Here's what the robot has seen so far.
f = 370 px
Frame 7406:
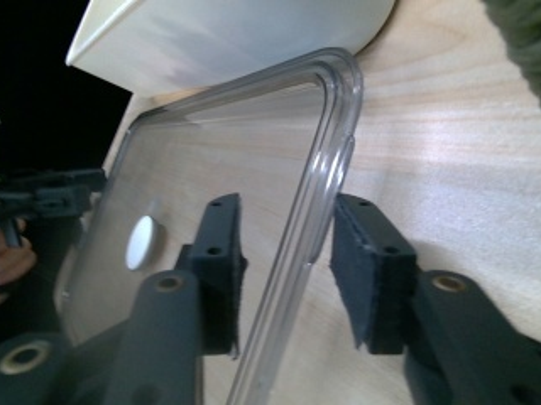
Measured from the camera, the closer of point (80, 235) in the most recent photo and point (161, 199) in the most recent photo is point (161, 199) in the most recent photo.
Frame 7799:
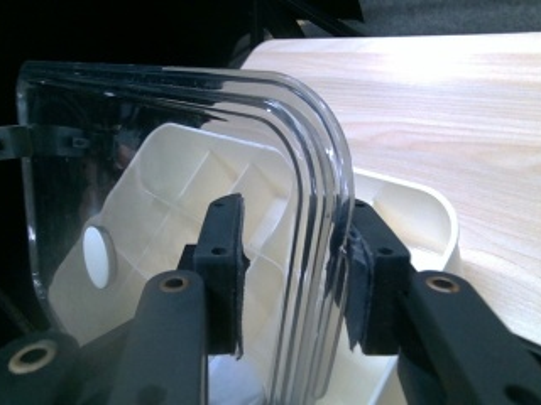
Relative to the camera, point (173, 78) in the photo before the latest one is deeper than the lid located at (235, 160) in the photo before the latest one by 2 in.
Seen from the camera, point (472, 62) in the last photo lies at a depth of 11 in.
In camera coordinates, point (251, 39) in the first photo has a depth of 6 in.
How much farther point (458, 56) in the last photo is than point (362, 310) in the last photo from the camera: 9 in.
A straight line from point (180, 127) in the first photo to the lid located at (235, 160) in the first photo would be 4 in long.
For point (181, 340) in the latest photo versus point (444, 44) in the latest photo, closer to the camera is point (181, 340) in the latest photo.
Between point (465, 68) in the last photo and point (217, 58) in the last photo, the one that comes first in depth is point (465, 68) in the last photo.
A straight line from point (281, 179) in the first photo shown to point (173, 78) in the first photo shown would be 5 in long.
